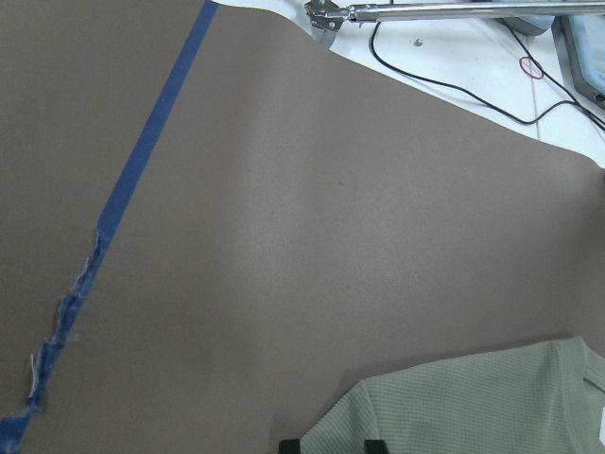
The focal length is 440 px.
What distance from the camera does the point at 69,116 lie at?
0.247 metres

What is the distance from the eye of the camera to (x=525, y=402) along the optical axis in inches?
10.42

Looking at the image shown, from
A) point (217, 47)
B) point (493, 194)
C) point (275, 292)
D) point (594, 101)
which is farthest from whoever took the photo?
point (594, 101)

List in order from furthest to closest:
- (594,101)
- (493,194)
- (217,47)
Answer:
(594,101) > (493,194) > (217,47)

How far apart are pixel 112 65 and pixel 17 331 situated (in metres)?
0.165

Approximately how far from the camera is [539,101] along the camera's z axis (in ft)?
1.995

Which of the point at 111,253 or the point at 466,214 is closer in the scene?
the point at 111,253

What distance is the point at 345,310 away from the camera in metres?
0.252

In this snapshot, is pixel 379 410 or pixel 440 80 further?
pixel 440 80

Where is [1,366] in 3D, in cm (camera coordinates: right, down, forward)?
(-12.9, 5.8, 18.7)

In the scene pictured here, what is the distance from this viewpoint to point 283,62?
32.0 cm

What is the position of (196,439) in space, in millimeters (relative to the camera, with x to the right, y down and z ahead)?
(-49, 95, 200)

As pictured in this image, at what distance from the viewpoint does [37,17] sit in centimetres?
26.8

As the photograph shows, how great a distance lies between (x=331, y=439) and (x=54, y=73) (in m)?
0.254

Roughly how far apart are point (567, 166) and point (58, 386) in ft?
1.327

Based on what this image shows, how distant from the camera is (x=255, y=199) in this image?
0.866 feet

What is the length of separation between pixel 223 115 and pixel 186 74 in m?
0.038

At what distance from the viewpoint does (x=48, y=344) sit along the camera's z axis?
19.6cm

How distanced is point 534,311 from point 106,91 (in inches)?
12.18

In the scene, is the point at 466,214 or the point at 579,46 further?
the point at 579,46

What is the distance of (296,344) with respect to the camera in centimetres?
23.4

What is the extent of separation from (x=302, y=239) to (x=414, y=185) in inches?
3.96

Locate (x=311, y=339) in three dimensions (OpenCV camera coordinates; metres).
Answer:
(0.005, 0.059, 0.238)
